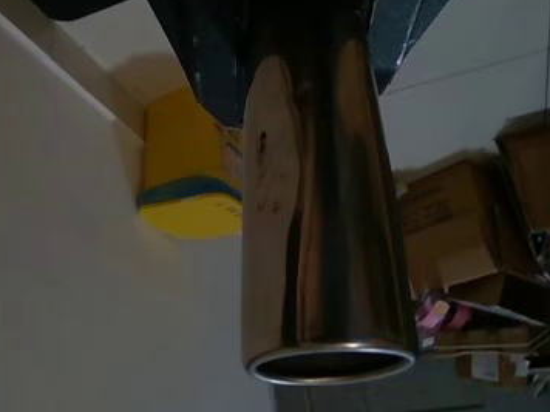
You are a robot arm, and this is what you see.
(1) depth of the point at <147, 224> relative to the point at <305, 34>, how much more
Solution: 108.4 cm behind.
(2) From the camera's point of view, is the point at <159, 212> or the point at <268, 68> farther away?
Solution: Looks like the point at <159, 212>.
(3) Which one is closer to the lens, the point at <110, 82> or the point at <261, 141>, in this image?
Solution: The point at <261, 141>.
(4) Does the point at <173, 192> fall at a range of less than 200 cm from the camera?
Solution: yes
